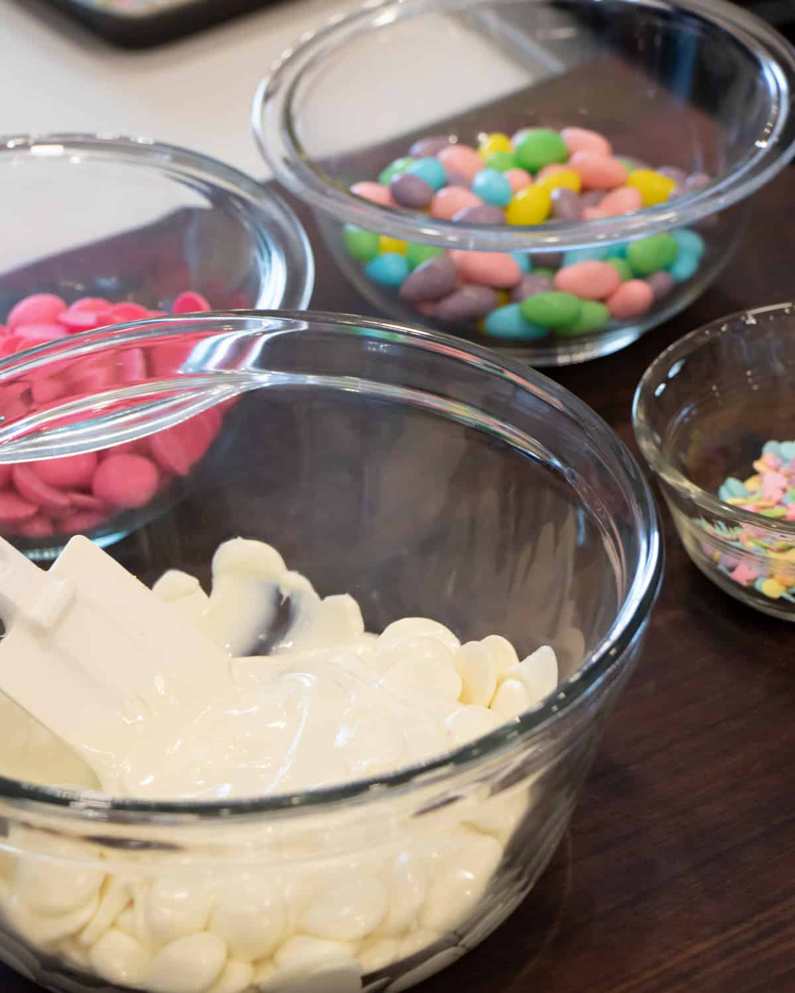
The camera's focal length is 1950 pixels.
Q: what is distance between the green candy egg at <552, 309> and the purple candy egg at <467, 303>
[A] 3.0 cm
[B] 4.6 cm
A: A
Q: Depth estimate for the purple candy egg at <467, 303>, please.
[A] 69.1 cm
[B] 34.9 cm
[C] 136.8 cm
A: A
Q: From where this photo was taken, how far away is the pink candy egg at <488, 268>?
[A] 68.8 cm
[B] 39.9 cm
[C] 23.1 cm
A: A
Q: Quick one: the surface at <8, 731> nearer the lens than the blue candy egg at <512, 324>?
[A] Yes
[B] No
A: A
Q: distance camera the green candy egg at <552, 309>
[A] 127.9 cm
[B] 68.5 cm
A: B
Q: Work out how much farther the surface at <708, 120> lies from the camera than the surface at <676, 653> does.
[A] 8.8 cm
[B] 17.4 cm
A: B
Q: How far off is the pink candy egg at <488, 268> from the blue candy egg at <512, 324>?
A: 2.2 cm.
